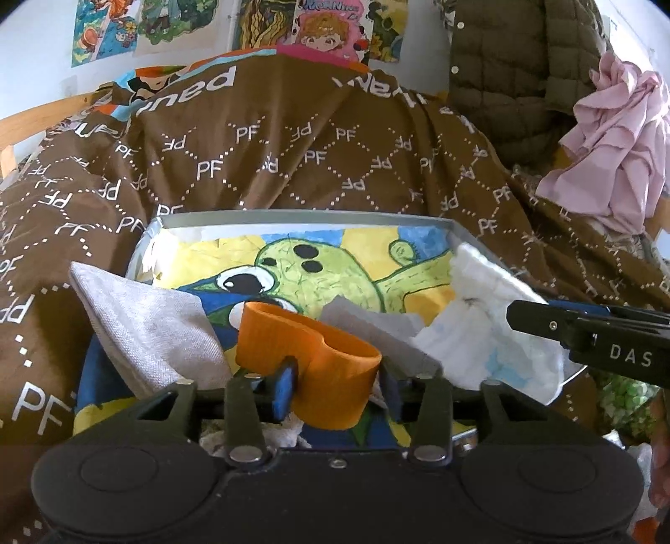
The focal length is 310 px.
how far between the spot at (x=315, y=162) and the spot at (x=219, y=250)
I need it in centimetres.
Between the spot at (x=315, y=162) and the spot at (x=219, y=250), the distance is 19.2 centimetres.
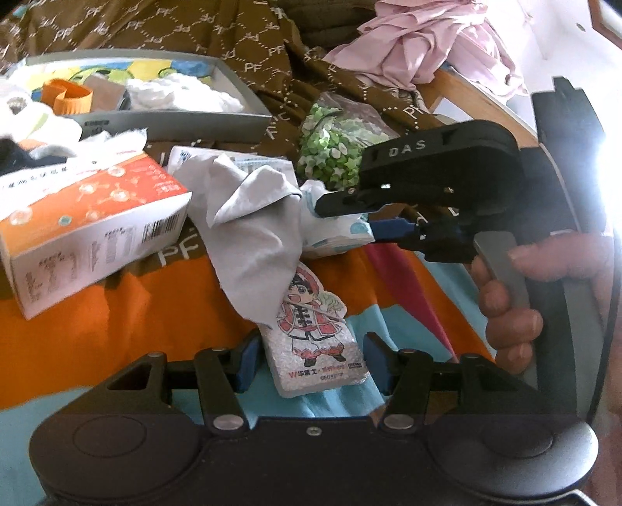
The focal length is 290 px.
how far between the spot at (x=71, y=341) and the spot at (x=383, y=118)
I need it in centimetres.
Between the spot at (x=71, y=341) and the spot at (x=383, y=118), the distance is 46.5 centimetres.
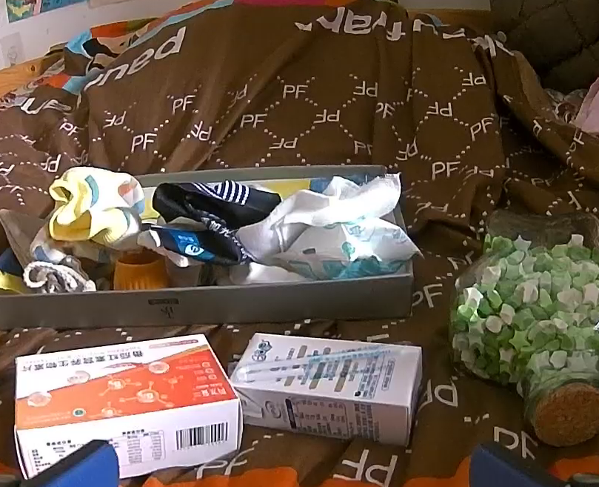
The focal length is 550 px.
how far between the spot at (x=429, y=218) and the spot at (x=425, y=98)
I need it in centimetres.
Between the spot at (x=429, y=218) and the spot at (x=425, y=98), the distance is 25.9 centimetres.
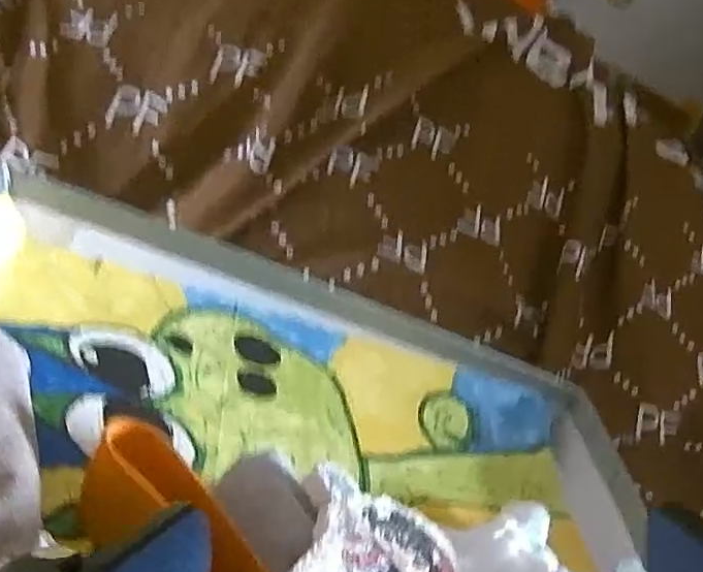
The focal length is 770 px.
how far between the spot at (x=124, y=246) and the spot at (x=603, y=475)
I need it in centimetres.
Between the spot at (x=124, y=246) and the spot at (x=603, y=475), the distance is 27.9 centimetres.
